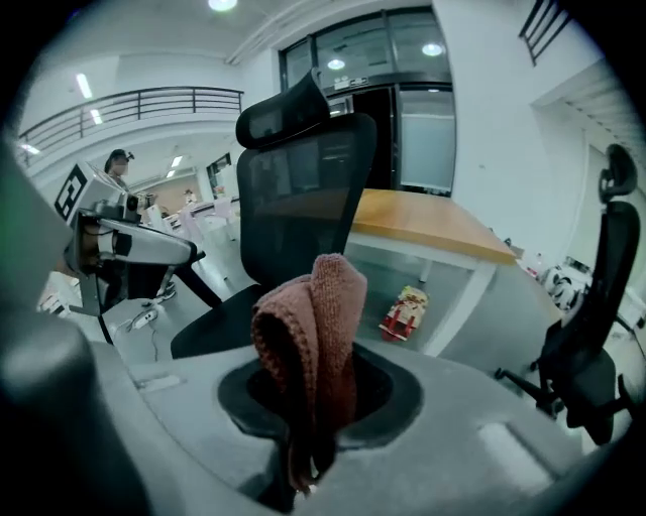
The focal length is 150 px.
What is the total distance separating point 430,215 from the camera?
41.9cm

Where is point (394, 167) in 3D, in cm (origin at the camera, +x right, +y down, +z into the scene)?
(120.7, -162.1, 227.1)

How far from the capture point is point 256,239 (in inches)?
19.57

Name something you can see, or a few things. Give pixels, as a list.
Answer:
- folded reddish-brown cloth [315, 324]

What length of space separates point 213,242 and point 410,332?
315.4cm

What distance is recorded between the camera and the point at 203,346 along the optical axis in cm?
38.5

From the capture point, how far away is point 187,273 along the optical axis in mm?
440

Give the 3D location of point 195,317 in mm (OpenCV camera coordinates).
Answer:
(-1099, 483, 1037)

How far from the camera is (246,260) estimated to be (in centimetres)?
56.2

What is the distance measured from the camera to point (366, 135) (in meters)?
0.24

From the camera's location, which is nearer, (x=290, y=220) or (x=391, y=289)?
(x=290, y=220)

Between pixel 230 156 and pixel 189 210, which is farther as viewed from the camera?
pixel 230 156

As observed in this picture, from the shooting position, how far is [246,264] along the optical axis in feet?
1.89

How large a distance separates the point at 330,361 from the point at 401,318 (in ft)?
2.93

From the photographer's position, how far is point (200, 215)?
3.632 feet

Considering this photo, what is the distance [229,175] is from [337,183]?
15.553 ft

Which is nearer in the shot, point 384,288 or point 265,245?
point 265,245

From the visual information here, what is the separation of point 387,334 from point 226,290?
4.642 ft
